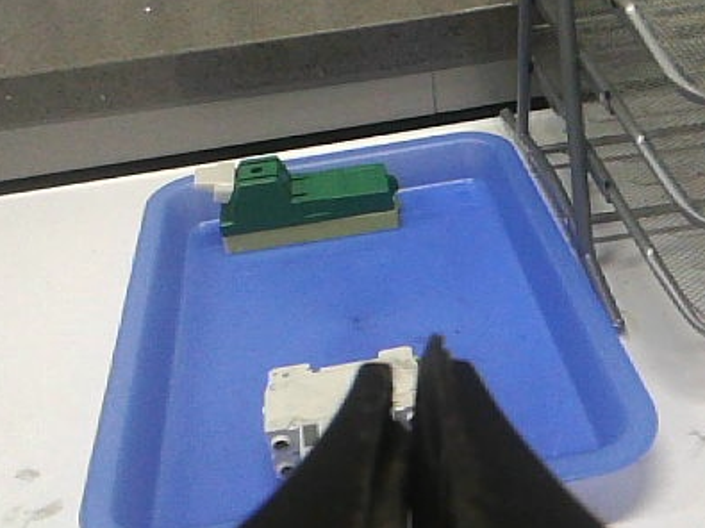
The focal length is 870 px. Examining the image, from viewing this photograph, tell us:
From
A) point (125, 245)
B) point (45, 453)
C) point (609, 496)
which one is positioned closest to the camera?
point (609, 496)

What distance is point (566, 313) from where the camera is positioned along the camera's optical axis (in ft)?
1.53

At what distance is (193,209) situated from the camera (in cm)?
62.5

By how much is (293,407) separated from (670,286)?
0.19 metres

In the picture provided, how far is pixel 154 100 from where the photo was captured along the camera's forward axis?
690 millimetres

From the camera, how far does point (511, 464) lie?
9.0cm

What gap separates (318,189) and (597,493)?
0.918 ft

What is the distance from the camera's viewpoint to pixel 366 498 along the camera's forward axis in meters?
0.09

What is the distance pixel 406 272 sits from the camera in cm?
55.2

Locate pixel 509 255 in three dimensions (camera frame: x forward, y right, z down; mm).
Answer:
(549, 99, -5)

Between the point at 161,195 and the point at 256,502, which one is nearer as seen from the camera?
the point at 256,502

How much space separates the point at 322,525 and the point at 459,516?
0.042 feet

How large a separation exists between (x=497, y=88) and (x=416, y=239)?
7.74 inches

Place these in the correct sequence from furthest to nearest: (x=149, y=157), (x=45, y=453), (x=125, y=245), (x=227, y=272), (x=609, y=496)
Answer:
(x=149, y=157) → (x=125, y=245) → (x=227, y=272) → (x=45, y=453) → (x=609, y=496)

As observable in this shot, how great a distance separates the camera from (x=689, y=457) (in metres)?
0.41

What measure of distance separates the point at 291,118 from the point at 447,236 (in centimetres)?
20.0

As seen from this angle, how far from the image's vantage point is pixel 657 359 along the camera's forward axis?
46.0cm

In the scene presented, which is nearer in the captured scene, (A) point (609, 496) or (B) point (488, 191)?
(A) point (609, 496)

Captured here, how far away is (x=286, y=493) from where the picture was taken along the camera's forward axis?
0.09m

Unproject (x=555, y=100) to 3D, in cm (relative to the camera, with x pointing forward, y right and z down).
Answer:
(55.4, 13.1, -10.6)

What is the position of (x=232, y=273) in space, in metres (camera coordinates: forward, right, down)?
(0.579, -0.077, 0.006)

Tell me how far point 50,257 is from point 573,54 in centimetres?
38.5

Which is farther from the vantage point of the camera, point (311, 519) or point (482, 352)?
point (482, 352)
